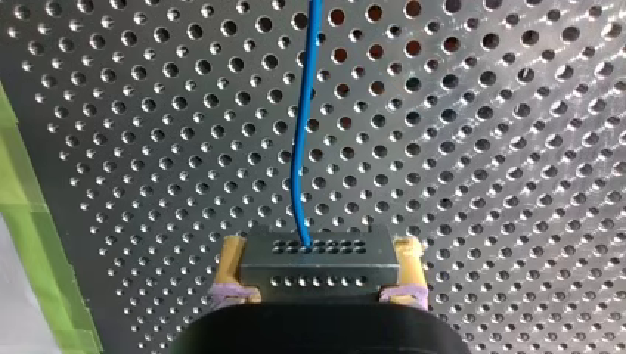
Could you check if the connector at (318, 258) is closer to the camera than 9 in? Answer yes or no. yes
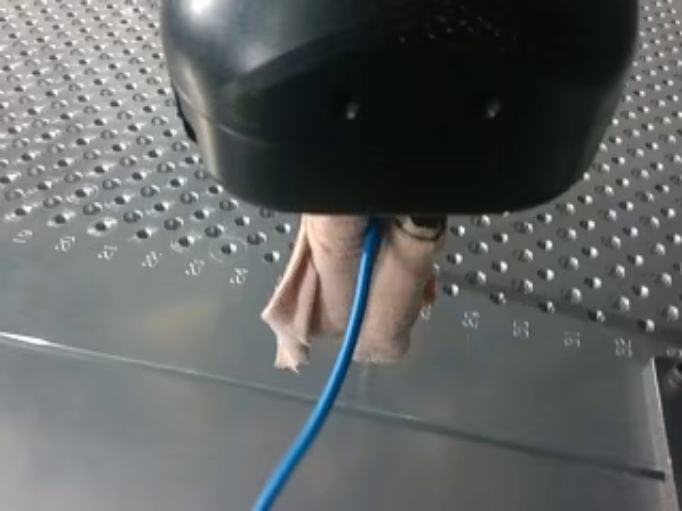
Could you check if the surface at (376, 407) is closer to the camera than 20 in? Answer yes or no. yes
